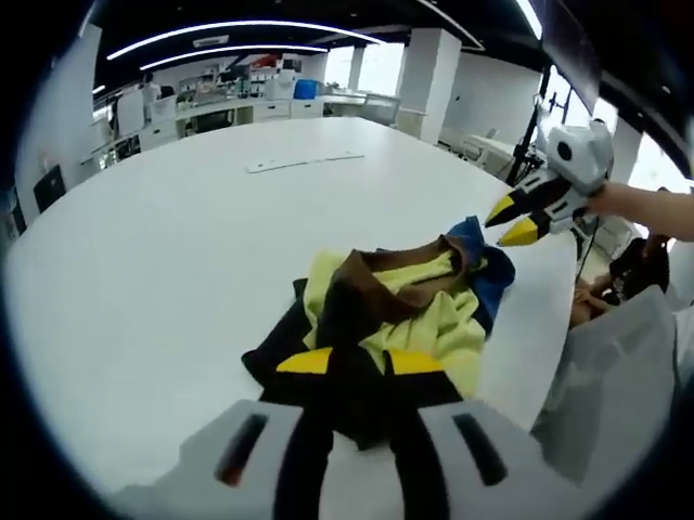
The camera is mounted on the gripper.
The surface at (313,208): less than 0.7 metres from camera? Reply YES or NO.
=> YES
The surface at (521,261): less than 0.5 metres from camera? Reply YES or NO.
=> YES
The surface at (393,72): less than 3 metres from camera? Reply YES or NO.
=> NO
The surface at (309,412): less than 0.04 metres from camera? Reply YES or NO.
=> NO
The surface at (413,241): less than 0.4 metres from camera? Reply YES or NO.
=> YES
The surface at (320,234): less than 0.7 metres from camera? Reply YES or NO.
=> YES
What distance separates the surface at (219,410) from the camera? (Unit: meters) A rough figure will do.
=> 0.12
